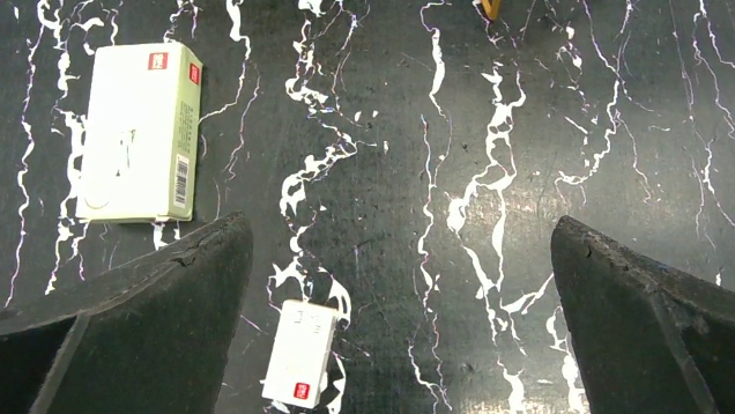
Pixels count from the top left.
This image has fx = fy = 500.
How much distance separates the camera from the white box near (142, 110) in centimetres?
30.5

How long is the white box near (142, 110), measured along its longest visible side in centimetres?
11.1

